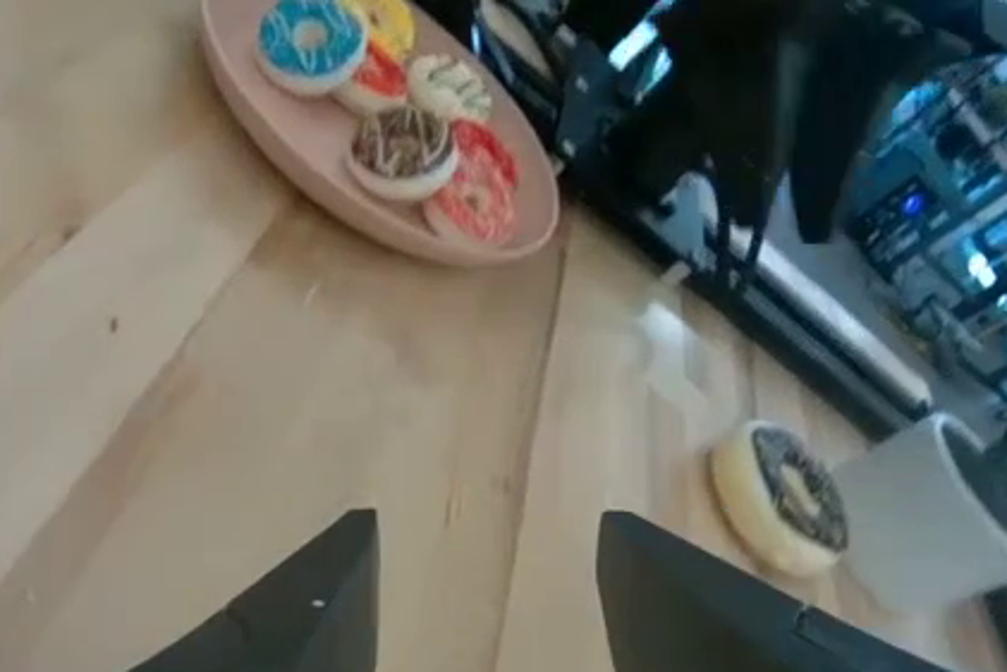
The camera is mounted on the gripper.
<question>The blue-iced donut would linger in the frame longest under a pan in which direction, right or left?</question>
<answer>Left</answer>
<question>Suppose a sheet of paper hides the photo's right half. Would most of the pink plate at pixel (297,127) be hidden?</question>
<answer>No</answer>
